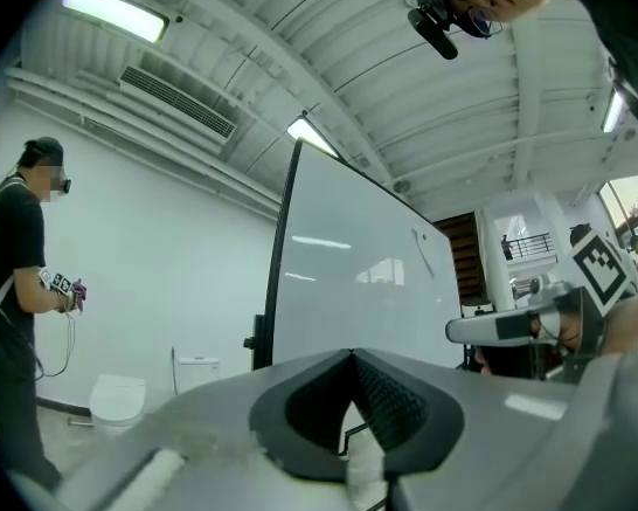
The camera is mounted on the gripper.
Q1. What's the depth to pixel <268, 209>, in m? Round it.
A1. 2.4 metres

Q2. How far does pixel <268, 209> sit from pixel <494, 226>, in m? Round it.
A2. 3.3 metres

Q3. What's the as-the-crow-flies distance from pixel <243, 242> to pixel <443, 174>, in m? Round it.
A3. 2.7 metres

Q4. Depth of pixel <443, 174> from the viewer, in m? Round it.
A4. 1.8 metres

